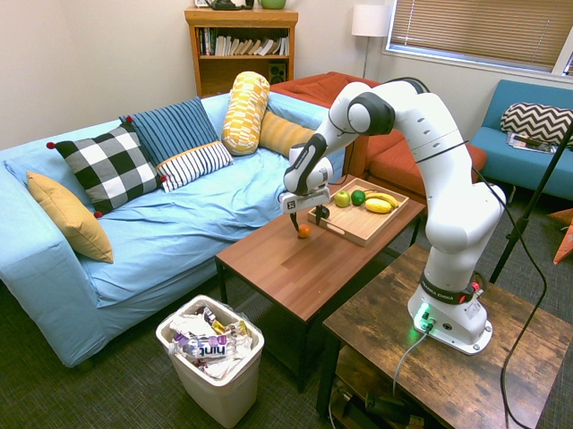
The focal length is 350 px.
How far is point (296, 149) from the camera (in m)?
1.223
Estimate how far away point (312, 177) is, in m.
1.156
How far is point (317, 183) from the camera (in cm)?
117.9
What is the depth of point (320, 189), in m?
1.332
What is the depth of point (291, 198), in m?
1.316
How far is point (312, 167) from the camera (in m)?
1.076
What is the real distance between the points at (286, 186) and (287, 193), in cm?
14.7
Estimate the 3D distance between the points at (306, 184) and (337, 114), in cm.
26.1
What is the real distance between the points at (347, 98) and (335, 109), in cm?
5.5
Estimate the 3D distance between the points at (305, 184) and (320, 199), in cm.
23.7
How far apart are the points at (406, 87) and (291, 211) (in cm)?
63.2
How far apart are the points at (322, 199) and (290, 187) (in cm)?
24.4
